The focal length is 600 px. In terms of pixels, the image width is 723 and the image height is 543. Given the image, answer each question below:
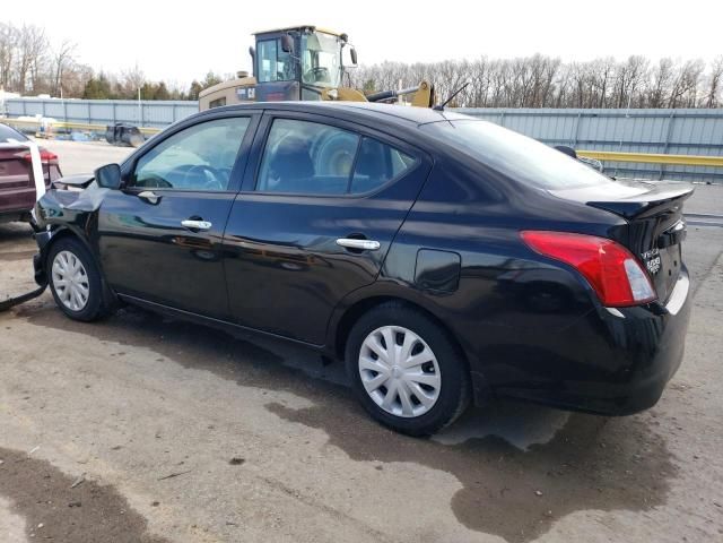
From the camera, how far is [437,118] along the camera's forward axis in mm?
3479

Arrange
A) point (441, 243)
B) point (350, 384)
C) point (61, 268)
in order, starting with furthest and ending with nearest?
1. point (61, 268)
2. point (350, 384)
3. point (441, 243)

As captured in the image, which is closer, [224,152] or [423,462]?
[423,462]

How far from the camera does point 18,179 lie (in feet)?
23.0

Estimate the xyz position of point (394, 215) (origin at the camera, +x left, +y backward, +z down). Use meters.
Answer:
(-0.16, -2.97, -0.28)

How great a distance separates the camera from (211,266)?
3.67 meters

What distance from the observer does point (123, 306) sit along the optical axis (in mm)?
4551

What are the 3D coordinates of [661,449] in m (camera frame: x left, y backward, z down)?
(-1.52, -3.05, 0.90)

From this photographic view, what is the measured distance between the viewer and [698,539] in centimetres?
239

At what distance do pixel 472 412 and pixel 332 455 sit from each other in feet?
2.97

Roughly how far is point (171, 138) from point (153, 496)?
2419mm

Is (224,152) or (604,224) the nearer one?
(604,224)

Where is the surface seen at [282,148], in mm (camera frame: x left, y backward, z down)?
(460, -3531, -719)

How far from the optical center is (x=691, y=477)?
281cm

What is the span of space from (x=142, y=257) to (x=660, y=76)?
159 ft

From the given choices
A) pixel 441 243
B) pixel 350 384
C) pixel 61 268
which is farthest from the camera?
pixel 61 268

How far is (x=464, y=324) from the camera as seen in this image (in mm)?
2766

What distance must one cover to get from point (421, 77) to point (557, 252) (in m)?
50.5

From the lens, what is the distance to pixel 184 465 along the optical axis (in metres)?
2.81

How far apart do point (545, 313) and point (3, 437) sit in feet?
8.85

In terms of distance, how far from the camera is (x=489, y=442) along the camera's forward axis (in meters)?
3.10

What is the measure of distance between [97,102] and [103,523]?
36.9 meters
